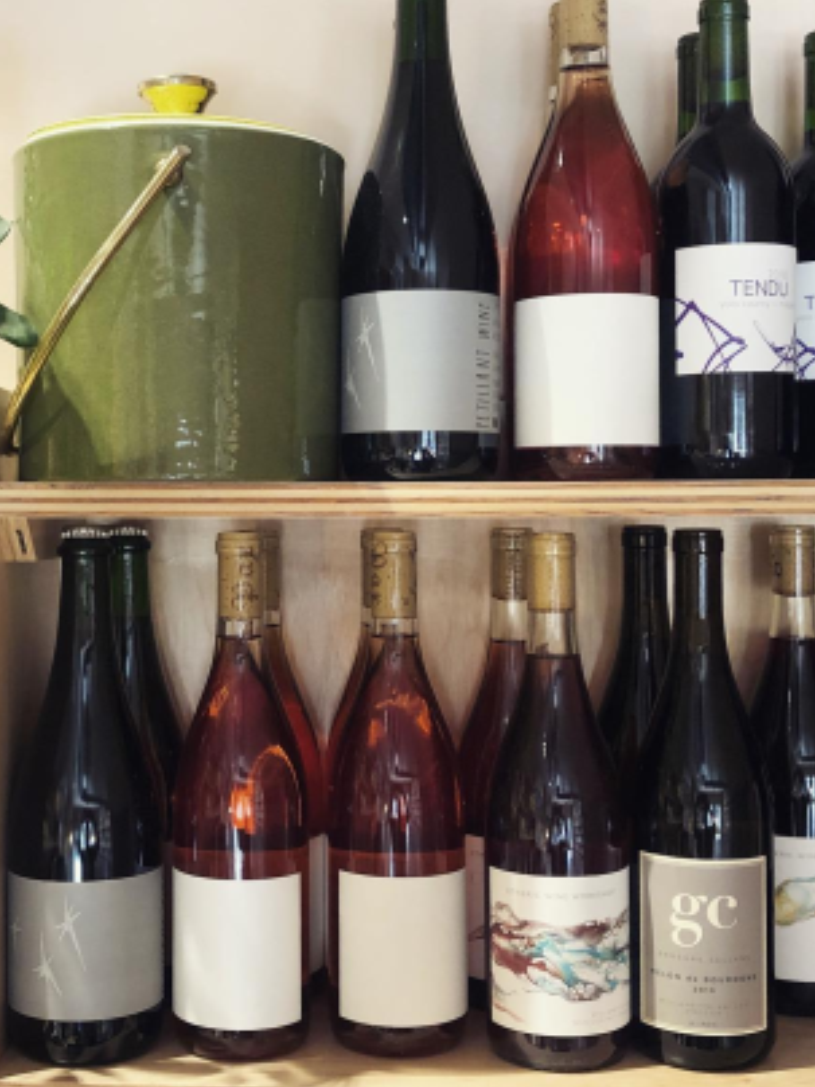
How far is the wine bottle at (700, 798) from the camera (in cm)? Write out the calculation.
Endpoints: (704, 529), (700, 1070)
True span ≈ 37.3 cm
Span in the image = √((704 − 700)² + (1070 − 529)²) = 541 px
Focal length ≈ 1190 px
Depth = focal length × true span / span in the image = 1190 × 37.3 / 541 = 82.0 cm
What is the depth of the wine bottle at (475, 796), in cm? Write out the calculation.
Endpoints: (527, 526), (472, 1005)
True span ≈ 39.6 cm
Span in the image = √((527 − 472)² + (1005 − 526)²) = 482 px
Depth = focal length × true span / span in the image = 1190 × 39.6 / 482 = 97.8 cm
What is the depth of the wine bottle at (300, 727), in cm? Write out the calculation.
Endpoints: (264, 532), (323, 967)
True span ≈ 35.5 cm
Span in the image = √((323 − 264)² + (967 − 532)²) = 439 px
Depth = focal length × true span / span in the image = 1190 × 35.5 / 439 = 96.2 cm
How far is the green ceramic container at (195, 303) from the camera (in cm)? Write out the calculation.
Endpoints: (173, 75), (173, 481)
True span ≈ 26.6 cm
Span in the image = 481 − 75 = 406 px
Depth = focal length × true span / span in the image = 1190 × 26.6 / 406 = 78.0 cm
